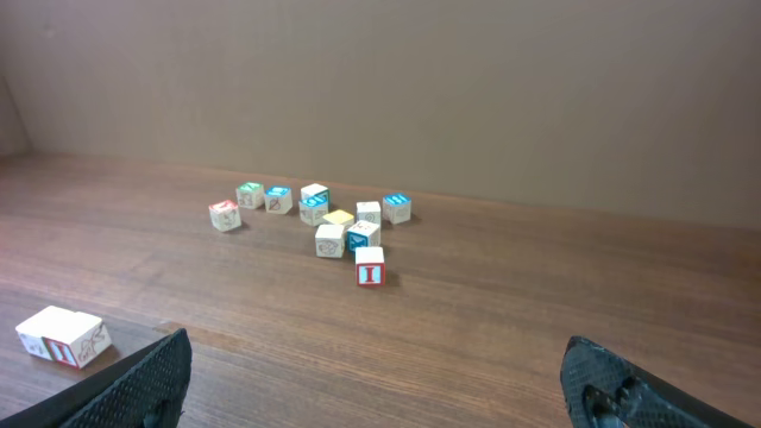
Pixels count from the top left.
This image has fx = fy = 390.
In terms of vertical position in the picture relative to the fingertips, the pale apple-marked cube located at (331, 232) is further up.
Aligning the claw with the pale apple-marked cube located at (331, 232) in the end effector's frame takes 6 centimetres left and 14 centimetres down.
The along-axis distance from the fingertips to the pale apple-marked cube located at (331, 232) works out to 33 centimetres.
